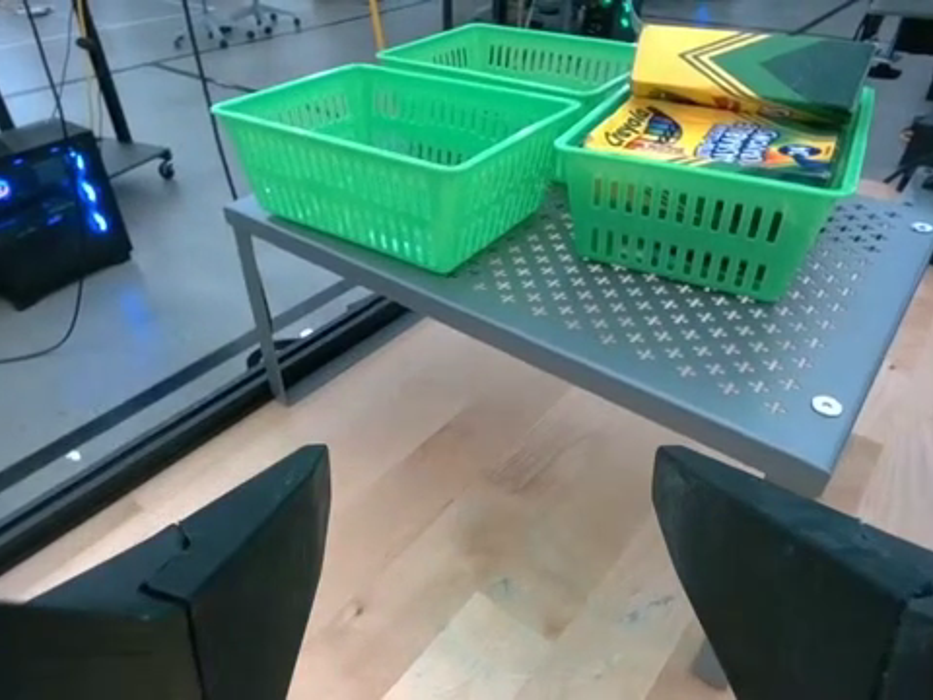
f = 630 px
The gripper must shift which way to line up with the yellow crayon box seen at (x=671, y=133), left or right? right
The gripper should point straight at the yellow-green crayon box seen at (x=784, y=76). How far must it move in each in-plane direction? right by 14.0 centimetres, up by 7.7 centimetres
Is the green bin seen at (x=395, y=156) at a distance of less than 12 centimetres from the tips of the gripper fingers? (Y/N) N
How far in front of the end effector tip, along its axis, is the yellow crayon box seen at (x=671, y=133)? 21.4 centimetres
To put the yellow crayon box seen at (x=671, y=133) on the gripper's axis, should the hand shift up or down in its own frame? up
